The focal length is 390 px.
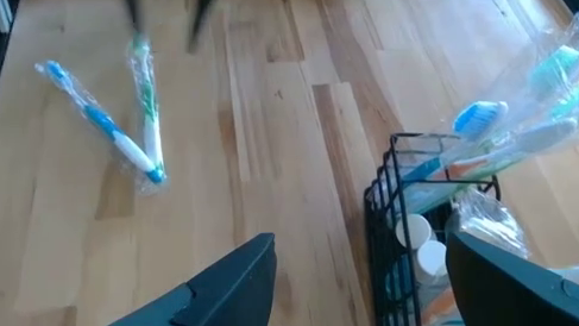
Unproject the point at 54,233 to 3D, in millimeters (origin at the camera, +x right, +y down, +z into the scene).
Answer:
(-192, 59, 334)

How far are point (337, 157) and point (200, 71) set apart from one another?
0.18 meters

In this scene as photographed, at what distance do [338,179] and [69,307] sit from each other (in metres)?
0.24

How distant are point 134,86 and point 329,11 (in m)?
0.25

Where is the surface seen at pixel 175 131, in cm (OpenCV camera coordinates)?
(-11.0, -3.1, 39.1)

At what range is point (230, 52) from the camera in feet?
1.48

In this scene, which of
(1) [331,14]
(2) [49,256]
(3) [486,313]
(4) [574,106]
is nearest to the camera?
(3) [486,313]

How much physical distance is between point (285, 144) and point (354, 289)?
0.511 feet

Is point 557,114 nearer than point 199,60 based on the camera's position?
Yes

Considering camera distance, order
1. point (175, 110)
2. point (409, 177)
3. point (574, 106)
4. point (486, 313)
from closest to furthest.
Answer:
1. point (486, 313)
2. point (574, 106)
3. point (409, 177)
4. point (175, 110)

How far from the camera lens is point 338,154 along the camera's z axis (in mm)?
382

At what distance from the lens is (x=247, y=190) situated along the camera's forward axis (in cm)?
35.8

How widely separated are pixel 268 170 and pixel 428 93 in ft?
0.68

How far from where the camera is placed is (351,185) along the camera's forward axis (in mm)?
363

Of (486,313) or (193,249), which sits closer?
(486,313)

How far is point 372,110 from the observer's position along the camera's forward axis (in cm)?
41.4

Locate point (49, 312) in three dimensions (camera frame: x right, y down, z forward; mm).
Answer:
(-177, 111, 299)

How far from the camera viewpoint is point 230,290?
0.230ft

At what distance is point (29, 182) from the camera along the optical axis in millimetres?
359

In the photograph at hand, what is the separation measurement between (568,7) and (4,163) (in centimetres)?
71.7

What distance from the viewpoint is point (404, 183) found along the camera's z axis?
267 mm

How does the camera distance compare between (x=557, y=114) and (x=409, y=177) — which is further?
(x=409, y=177)

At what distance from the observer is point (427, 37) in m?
0.48
